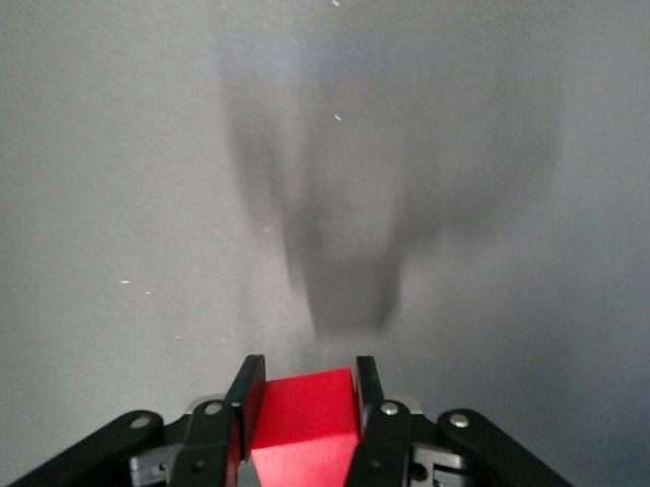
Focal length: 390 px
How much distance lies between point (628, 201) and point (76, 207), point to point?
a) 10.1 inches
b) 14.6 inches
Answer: a)
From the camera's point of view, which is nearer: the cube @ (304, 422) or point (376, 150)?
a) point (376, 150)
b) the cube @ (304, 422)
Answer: b)
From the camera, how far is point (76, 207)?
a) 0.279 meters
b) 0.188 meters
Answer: b)
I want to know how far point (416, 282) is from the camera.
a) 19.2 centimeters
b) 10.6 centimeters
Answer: a)
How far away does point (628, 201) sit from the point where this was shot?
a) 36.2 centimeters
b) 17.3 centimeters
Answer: b)
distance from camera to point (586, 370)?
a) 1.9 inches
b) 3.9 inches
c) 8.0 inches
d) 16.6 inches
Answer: c)
